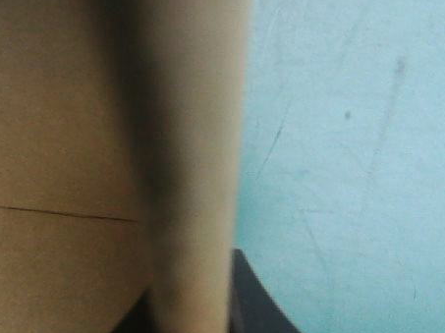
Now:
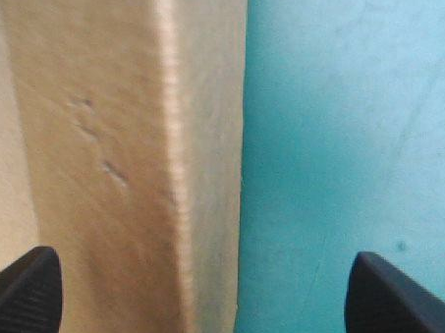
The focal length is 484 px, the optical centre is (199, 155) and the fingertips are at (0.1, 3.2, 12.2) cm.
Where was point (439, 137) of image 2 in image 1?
[380, 30]
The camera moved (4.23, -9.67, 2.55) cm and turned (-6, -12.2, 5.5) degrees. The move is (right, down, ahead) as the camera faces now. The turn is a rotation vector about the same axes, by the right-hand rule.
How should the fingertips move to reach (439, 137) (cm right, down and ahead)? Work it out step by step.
Match in image 1: (380, 30)
Lens distortion: small
Corrected for the turn = (380, 30) rotated by (6, 12.2, -5.5) degrees = (502, -69)
Disparity in y = -69 - 137 = -206 px
Pixels from centre = -69 - 155 = -224 px
Depth = (focal length × move down - pixels from centre × move ahead) / disparity = (484 × (-9.67) - (-224) × 2.55) / (-206) = (-4680.28 - (-571.2)) / (-206) = -4109.08 / (-206) = 19.9 cm
Right of the camera = (x - centre x) × depth / focal length = (439 - 199) × 19.9 / 484 = 9.9 cm
Down from the camera = (y - centre y) × depth / focal length = (137 - 155) × 19.9 / 484 = -0.7 cm
From the fingertips = (right, down, depth) - fingertips = (9.9, -0.7, 19.9) - (0.1, 3.2, 12.2) = (9.8, -3.9, 7.7) cm
Would the fingertips close on that exact spot? no
